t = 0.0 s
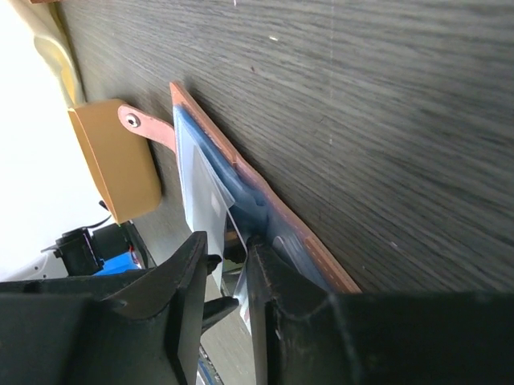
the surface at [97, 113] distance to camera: 10 in
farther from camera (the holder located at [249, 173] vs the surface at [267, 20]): the holder located at [249, 173]
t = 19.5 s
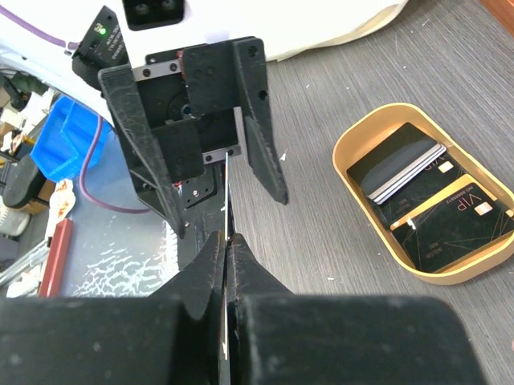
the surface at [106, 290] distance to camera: 24 in
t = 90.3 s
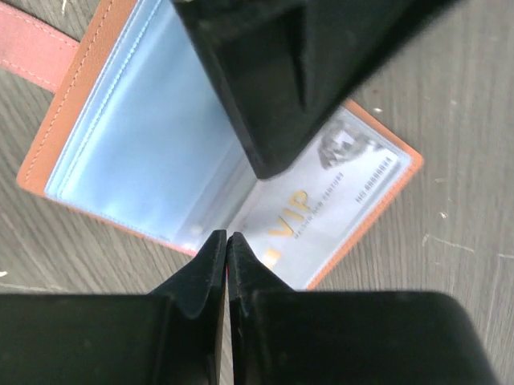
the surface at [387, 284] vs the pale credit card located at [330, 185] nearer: the pale credit card located at [330, 185]
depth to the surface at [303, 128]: 5 in
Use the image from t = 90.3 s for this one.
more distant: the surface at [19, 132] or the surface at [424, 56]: the surface at [424, 56]
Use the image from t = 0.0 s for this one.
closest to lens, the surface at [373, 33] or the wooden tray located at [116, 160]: the surface at [373, 33]
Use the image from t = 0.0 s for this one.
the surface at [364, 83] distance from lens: 3 in
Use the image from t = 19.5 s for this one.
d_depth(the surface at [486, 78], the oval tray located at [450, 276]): 3 in
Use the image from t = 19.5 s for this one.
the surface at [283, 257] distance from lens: 17 in
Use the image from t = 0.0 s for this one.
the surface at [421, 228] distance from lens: 3 in
